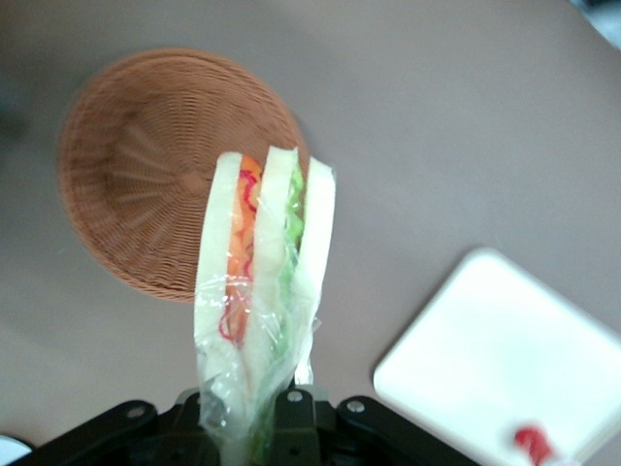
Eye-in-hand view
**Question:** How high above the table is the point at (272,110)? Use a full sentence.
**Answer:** Relative to the table, the height of the point at (272,110) is 57 millimeters.

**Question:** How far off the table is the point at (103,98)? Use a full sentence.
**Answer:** Measured up from the table, the point at (103,98) is at 48 millimeters.

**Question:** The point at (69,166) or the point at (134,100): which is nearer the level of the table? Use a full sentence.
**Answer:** The one that's lower is the point at (134,100).

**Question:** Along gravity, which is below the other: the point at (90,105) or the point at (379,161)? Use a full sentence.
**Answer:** Of the point at (90,105) and the point at (379,161), the point at (379,161) is lower.

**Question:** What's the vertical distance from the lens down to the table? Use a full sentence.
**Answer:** The lens's height over the table is 497 millimeters.

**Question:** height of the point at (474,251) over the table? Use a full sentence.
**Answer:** Relative to the table, the height of the point at (474,251) is 0 millimeters.

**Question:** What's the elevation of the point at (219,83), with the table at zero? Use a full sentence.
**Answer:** Relative to the table, the height of the point at (219,83) is 35 millimeters.

